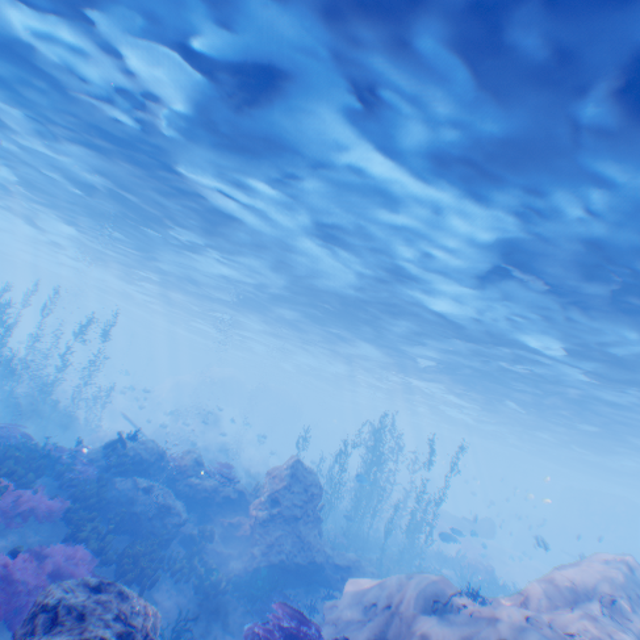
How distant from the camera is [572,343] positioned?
1723cm

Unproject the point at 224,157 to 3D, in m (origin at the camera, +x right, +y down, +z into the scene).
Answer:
(-3.01, -5.02, 13.47)

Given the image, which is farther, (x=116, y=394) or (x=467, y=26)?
(x=116, y=394)

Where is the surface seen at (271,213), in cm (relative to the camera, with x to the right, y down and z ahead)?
(-183, -389, 1591)

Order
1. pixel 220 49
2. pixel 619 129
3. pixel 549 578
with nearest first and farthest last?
pixel 619 129 → pixel 220 49 → pixel 549 578

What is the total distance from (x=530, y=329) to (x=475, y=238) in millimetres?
6694

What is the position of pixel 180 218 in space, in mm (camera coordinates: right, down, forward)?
(-6442, -4588, 19633)

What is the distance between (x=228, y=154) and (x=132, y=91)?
9.66 ft

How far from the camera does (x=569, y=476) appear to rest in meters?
60.1

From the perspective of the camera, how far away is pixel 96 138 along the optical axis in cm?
1529

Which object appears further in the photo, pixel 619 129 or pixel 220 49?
pixel 220 49

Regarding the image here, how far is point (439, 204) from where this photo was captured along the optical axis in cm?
1184

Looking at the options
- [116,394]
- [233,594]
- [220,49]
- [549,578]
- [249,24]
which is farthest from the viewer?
[116,394]

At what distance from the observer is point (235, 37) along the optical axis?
29.8 feet

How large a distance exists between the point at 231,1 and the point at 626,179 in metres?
8.48

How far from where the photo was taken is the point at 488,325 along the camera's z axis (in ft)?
60.8

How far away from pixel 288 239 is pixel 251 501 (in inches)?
405

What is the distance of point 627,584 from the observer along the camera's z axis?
10594 millimetres

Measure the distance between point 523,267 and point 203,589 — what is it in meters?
13.7

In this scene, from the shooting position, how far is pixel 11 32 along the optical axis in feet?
37.7

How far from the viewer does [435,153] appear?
10122 mm

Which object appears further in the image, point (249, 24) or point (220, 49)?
point (220, 49)

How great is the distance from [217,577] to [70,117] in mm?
15660
